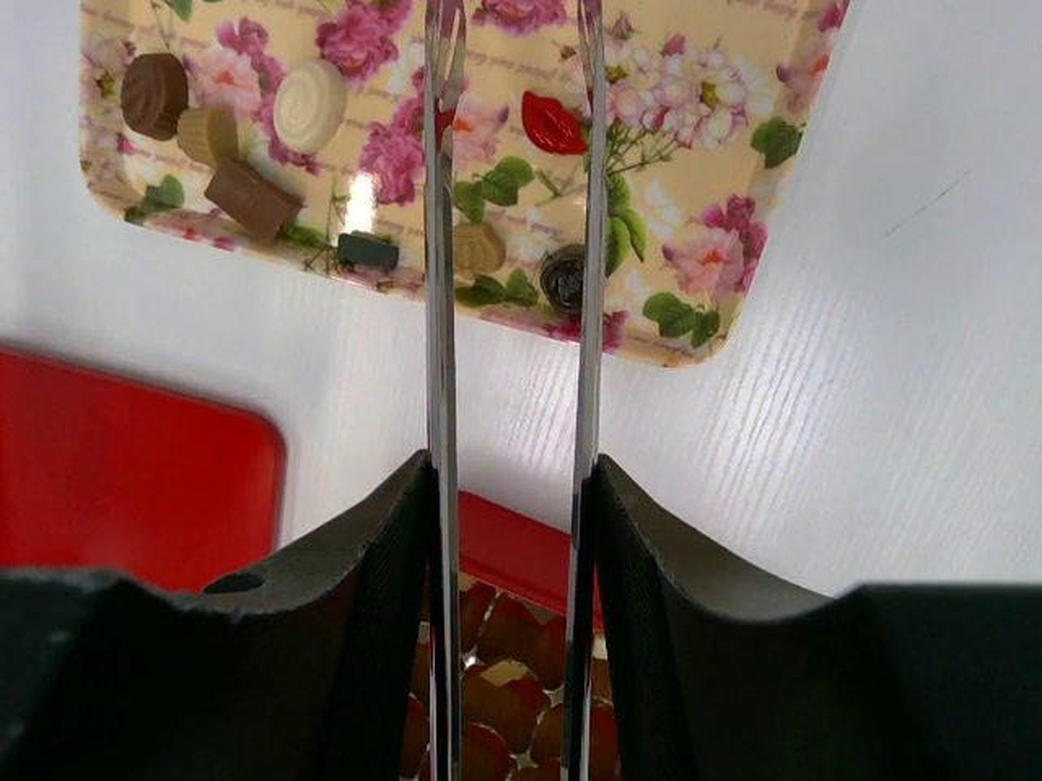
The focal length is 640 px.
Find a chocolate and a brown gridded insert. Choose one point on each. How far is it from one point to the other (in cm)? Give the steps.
Chocolate: at (153, 96), depth ≈ 27.1 cm
Brown gridded insert: at (512, 641), depth ≈ 28.6 cm
Offset across the image ≈ 28.5 cm
Depth offset = 28.6 − 27.1 = 1.5 cm
Straight-line distance = √(offset across the image² + depth offset²) = √(28.5² + 1.5²) = 28.5 cm
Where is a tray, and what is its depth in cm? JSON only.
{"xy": [718, 77], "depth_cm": 24.6}
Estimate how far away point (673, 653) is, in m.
0.063
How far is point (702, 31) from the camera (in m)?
0.242
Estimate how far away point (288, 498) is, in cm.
33.4
